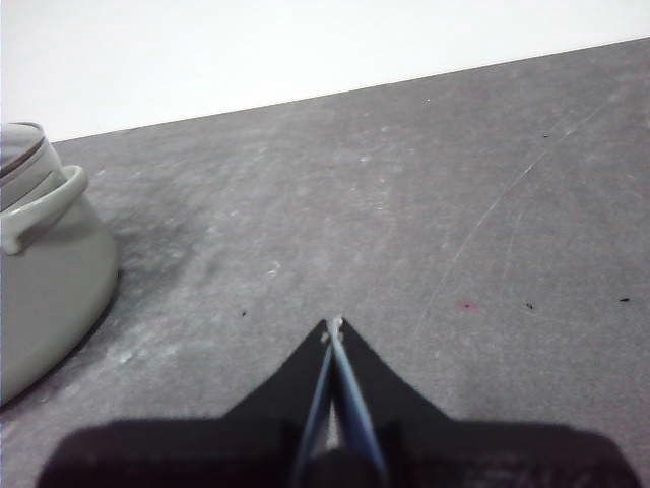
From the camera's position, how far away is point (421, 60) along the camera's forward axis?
2.349ft

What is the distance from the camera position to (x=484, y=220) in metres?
0.368

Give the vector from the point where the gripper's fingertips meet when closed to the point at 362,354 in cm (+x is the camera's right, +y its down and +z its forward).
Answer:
(0.7, 0.0, -2.9)

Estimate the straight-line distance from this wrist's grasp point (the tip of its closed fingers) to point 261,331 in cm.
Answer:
19.5

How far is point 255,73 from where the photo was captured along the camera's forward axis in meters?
0.770

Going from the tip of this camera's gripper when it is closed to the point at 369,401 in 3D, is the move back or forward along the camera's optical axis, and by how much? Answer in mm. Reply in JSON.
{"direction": "back", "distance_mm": 49}

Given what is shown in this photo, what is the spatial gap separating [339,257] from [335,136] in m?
0.271

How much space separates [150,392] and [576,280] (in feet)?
0.921

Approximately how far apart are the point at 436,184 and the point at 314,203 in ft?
0.393

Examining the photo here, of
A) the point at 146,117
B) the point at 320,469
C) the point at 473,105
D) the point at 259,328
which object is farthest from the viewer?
the point at 146,117

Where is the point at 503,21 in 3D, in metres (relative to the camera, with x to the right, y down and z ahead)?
(0.247, -0.320, 0.668)

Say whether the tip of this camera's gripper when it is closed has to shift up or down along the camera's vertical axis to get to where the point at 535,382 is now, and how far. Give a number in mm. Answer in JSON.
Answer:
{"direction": "down", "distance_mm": 47}

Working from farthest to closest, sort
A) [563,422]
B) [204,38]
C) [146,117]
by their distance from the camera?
[146,117] > [204,38] > [563,422]

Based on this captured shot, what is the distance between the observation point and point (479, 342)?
27.0cm

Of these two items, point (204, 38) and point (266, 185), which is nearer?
point (266, 185)

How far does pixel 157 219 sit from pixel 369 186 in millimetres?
236

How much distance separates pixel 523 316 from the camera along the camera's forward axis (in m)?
0.278

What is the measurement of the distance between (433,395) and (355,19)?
61.9cm

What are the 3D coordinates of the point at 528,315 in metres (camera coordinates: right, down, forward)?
(0.118, 0.044, 0.278)

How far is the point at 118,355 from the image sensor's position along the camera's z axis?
0.332m

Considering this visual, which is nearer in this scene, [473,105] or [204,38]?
[473,105]

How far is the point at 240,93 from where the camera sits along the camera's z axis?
79.4 cm

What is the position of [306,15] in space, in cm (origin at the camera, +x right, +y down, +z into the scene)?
(-4.1, -34.9, 70.8)

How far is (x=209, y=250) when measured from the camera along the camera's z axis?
42.7 centimetres

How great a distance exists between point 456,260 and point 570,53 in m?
0.502

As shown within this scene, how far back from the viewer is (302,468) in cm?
7.9
